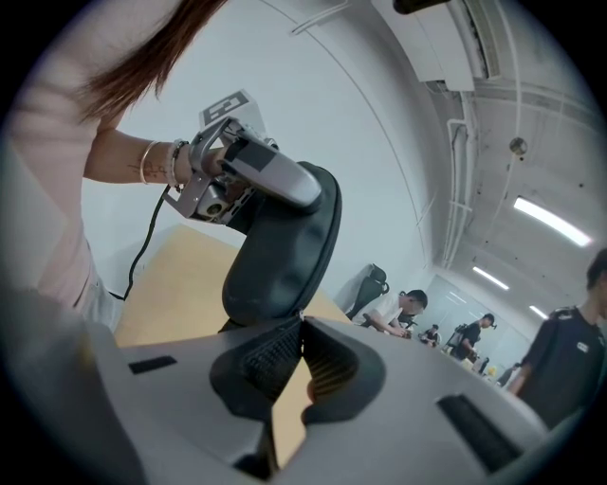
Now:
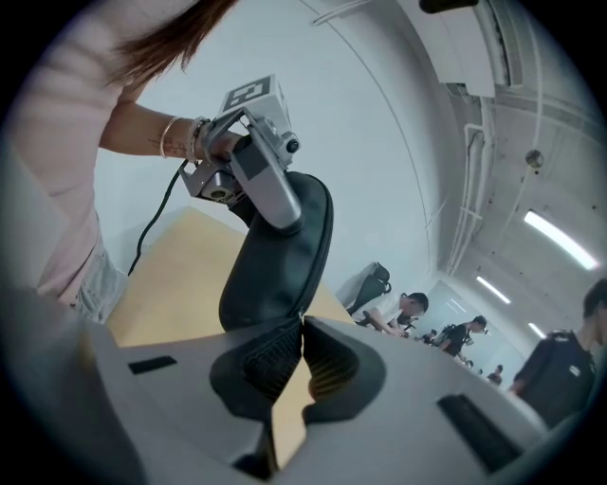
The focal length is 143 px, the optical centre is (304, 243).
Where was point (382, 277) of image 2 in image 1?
[379, 277]
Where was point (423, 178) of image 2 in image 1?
[410, 177]
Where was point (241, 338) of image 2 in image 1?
on the gripper
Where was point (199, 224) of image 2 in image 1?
[192, 240]
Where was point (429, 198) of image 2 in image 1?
[418, 196]
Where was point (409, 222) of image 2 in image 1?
[400, 221]
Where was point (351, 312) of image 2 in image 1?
[351, 316]
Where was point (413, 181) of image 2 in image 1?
[401, 181]
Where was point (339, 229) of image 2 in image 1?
hidden
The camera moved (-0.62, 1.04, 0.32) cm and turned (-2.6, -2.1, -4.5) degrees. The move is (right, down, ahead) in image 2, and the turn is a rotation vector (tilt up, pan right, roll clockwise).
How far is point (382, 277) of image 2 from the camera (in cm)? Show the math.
Match in image 1: (379, 277)
Lens distortion: too large to triangulate
Estimated depth: about 140.7 cm
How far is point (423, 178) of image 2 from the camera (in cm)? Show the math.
Match in image 1: (410, 177)
Lens distortion: too large to triangulate
Estimated depth: about 117.5 cm
